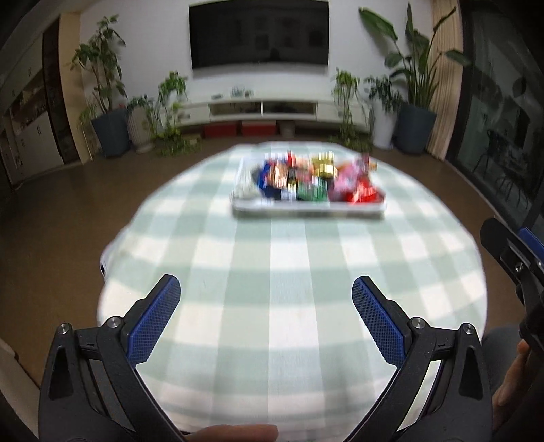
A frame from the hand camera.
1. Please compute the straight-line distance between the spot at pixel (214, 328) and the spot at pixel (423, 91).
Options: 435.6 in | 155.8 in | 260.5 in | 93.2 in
93.2 in
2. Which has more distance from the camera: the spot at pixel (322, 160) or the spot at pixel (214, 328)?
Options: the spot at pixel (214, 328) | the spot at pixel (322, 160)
the spot at pixel (322, 160)
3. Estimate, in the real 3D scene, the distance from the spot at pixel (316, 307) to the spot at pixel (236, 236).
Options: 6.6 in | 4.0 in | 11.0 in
6.6 in
